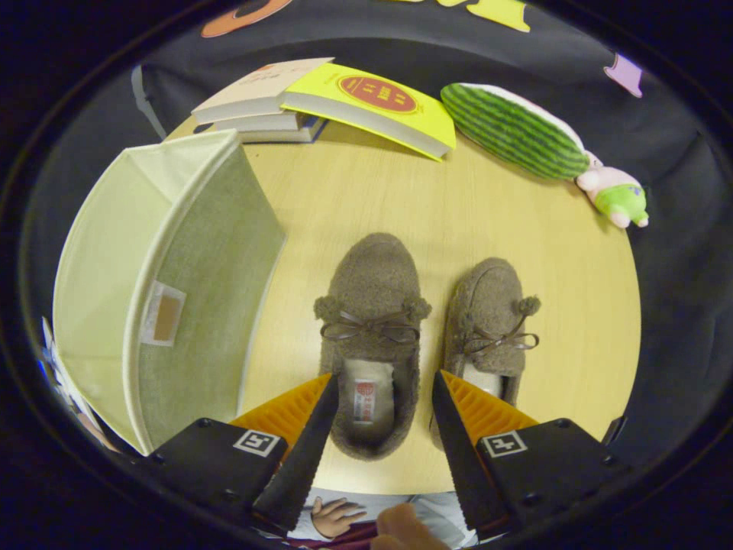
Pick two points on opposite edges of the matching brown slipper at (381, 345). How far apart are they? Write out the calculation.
Real size: about 7.3 cm
Opposite edges: (322, 351), (418, 342)
Apparent size = sqrt((418 - 322)^2 + (351 - 342)^2) = 96 px
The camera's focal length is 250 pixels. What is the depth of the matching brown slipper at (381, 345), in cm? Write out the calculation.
Distance = focal length * real size / apparent size = 250 * 7.3 / 96 = 19.0 cm
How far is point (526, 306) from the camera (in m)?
0.204
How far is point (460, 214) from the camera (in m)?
0.320
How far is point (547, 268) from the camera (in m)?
0.311
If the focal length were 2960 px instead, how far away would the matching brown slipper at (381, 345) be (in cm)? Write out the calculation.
Distance = focal length * real size / apparent size = 2960 * 7.3 / 96 = 225.1 cm
